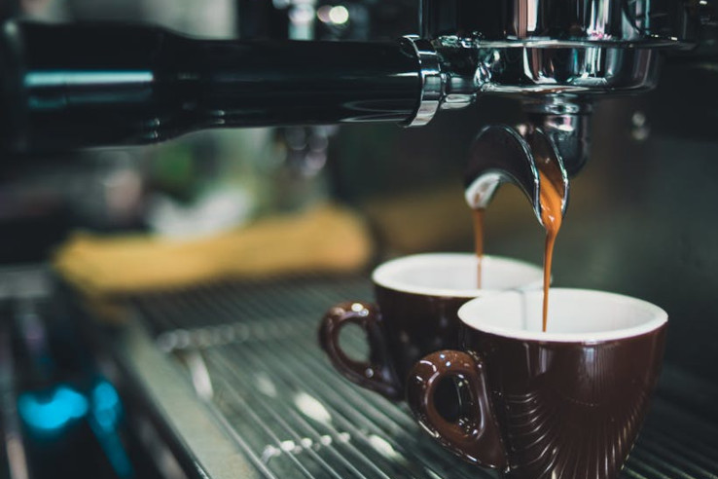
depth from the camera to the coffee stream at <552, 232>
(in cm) Somewhere near 40.9 cm.
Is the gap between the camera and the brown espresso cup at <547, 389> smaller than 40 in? yes
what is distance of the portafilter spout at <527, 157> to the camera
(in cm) 41.0 cm from the camera.
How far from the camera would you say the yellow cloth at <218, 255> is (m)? Close to 0.720 m.
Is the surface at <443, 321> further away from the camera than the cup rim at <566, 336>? yes
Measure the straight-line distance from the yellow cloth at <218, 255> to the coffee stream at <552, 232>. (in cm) Best guess: 35.1 cm.
